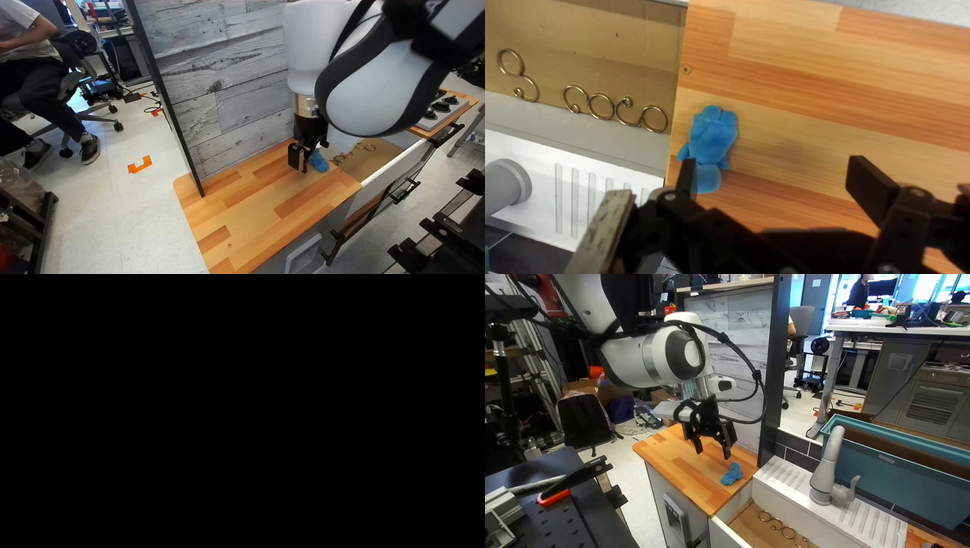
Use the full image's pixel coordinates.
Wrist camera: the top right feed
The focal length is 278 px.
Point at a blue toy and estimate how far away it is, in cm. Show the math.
Position in the image: (712, 141)
Opposite edges: (687, 141), (728, 159)
Apparent span = √((728 - 687)² + (159 - 141)²) = 45 px
Physical span ≈ 3.9 cm
Depth = focal length · physical span / apparent span = 278 · 3.9 / 45 = 24.1 cm
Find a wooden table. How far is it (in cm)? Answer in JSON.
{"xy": [845, 102], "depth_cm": 21.0}
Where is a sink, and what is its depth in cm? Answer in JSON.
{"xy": [538, 188], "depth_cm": 29.5}
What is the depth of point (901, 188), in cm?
12.1
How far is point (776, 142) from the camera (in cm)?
23.1
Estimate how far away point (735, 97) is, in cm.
22.6
